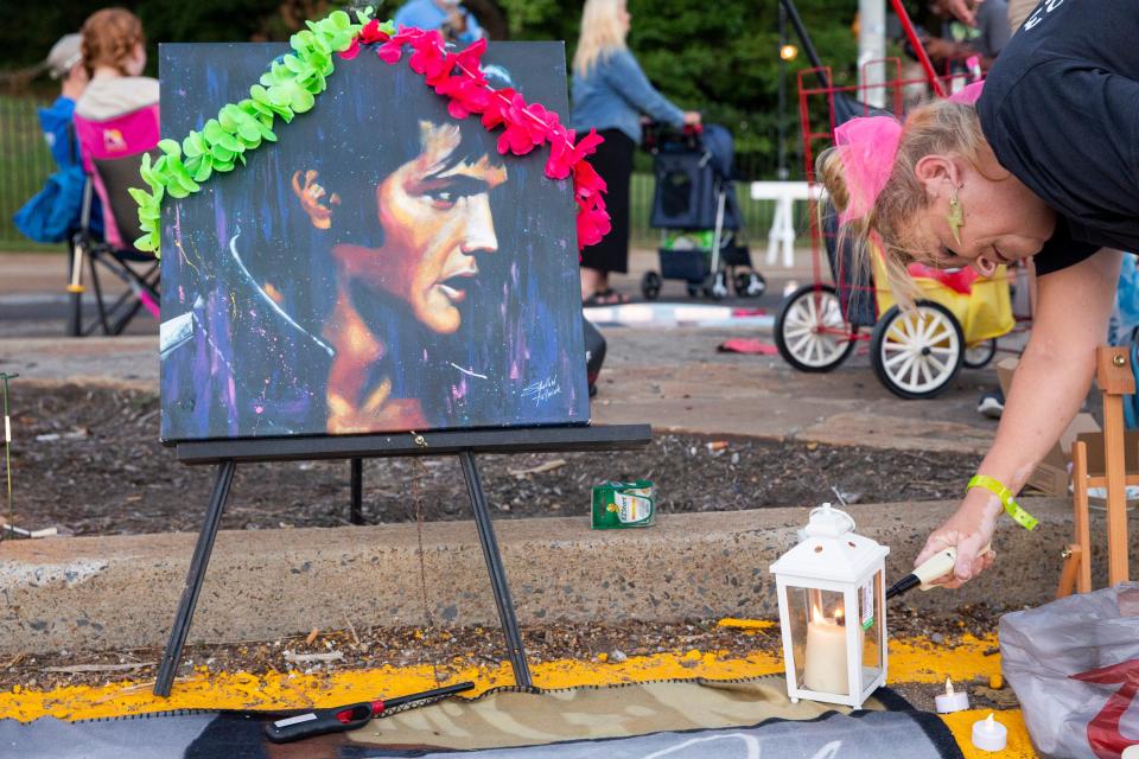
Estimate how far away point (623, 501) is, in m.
3.207
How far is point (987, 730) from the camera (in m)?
2.533
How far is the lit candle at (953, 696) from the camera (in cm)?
271.3
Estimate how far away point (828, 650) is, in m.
2.684
